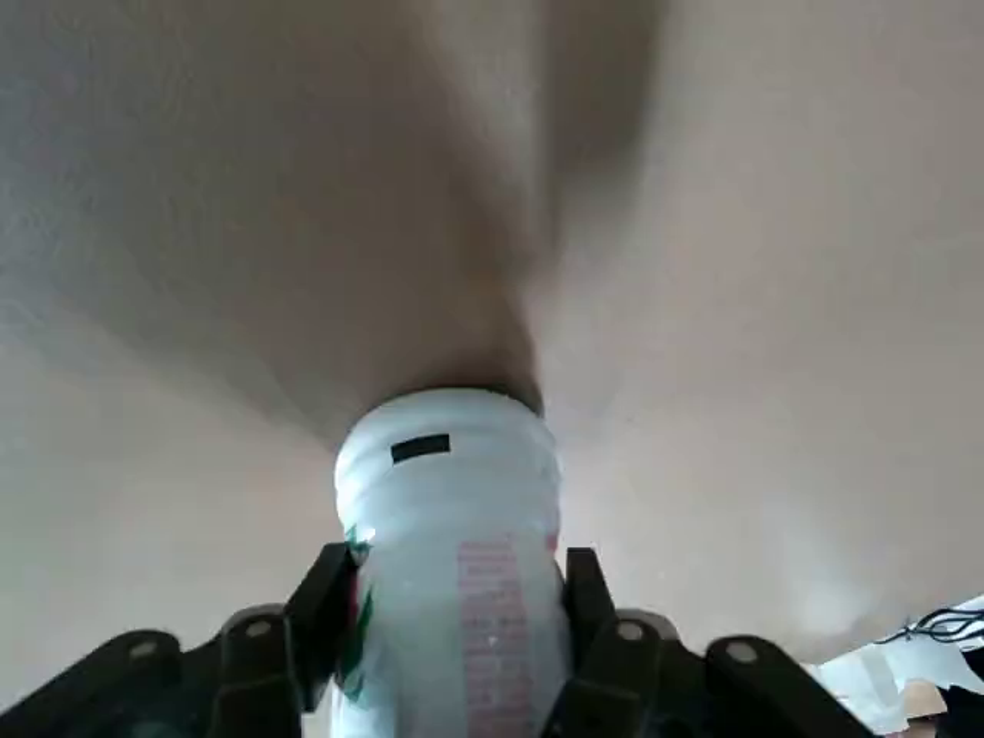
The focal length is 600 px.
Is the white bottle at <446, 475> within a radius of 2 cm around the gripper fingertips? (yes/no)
no
